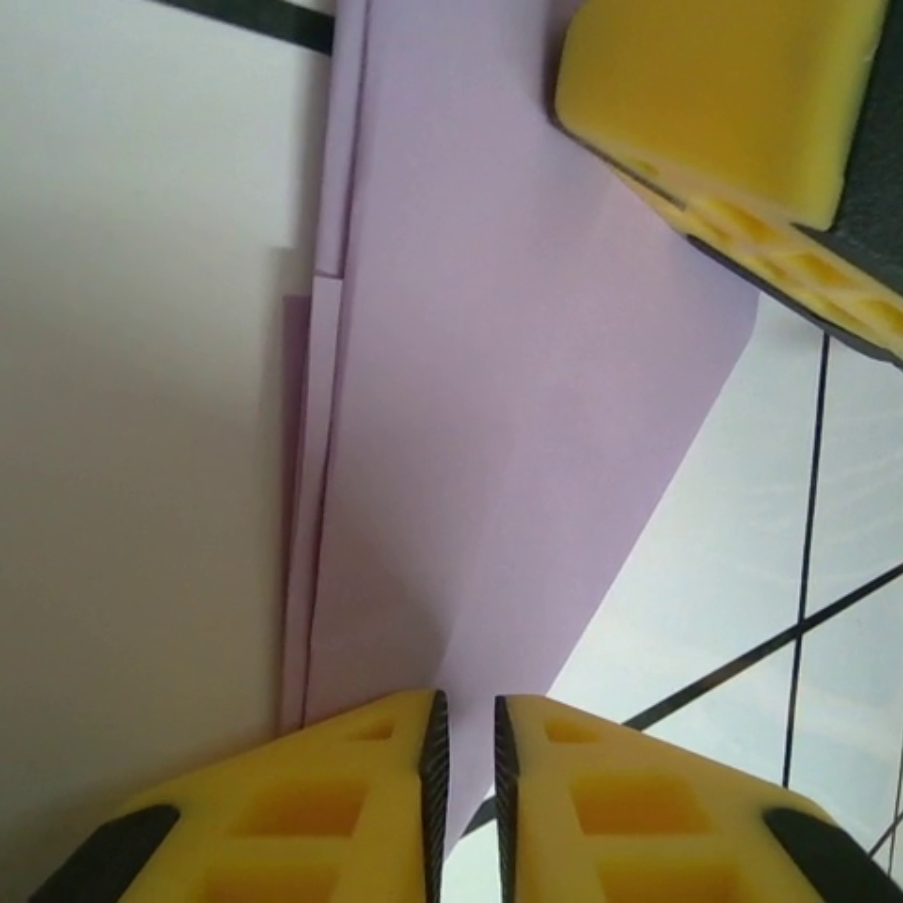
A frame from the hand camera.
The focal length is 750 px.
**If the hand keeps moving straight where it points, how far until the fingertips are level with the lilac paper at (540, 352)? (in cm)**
3.2

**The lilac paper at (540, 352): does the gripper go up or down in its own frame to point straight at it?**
up

